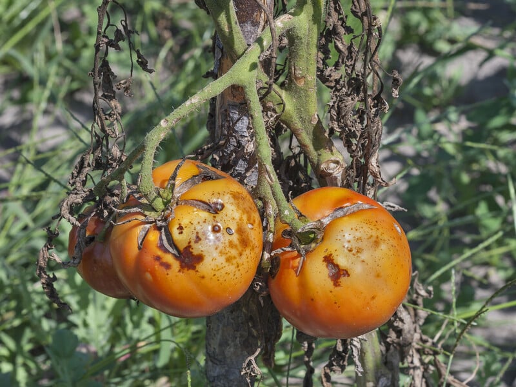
[request] What's the depth to the tomato cluster at pixel <231, 253>? Give it in inches.
[reply] The tomato cluster at pixel <231, 253> sits about 18.4 inches away.
[request] What's the depth to the green stem at pixel <267, 158>? Give it in inches.
[reply] The green stem at pixel <267, 158> sits about 18.9 inches away.
[request] What's the depth to the tomato at pixel <191, 245>? Give it in inches.
[reply] The tomato at pixel <191, 245> sits about 18.2 inches away.
[request] What's the depth to the spot at <278, 111>? Give it in inches.
[reply] The spot at <278, 111> sits about 21.0 inches away.
[request] What's the depth to the spot at <129, 278>? Give it in inches.
[reply] The spot at <129, 278> sits about 18.7 inches away.
